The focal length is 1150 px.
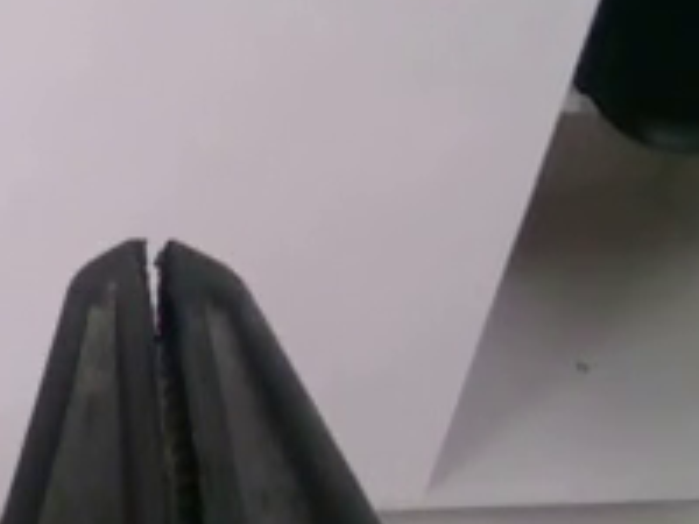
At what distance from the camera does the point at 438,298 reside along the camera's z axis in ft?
1.565

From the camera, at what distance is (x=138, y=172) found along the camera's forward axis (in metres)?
0.402

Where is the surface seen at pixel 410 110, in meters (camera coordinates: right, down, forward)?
(0.019, -0.052, 0.415)

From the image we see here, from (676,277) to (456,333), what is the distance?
254 mm

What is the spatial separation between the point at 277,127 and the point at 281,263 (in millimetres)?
62

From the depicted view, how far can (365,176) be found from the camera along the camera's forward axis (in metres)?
0.429

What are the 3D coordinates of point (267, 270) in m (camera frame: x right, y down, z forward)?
(-0.032, 0.003, 0.446)

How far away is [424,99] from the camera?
1.356 ft

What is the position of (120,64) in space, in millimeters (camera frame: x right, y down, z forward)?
(-75, -65, 373)

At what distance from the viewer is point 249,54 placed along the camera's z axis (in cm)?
38.4

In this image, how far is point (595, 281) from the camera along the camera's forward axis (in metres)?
0.693

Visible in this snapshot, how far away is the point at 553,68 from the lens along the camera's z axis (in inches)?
16.47

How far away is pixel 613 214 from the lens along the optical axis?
737mm

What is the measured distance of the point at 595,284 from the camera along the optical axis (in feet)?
2.267
